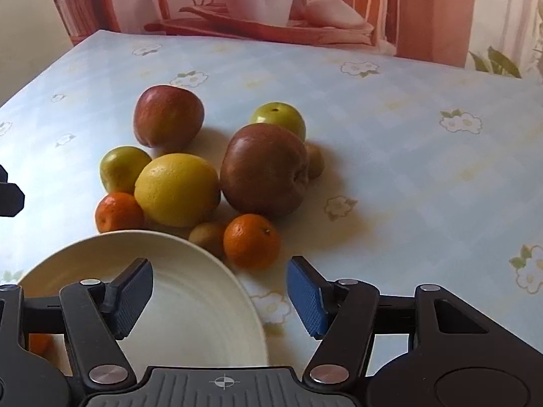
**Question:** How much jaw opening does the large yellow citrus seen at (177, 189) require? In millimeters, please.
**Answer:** Around 62 millimeters across.

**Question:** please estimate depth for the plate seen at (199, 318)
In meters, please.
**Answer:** 0.226 meters from the camera.

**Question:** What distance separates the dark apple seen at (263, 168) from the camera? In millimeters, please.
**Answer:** 243 millimeters, roughly.

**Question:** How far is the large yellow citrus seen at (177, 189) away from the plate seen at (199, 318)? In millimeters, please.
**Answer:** The distance is about 88 millimeters.

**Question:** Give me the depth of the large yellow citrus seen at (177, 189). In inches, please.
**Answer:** 10.1 inches from the camera.

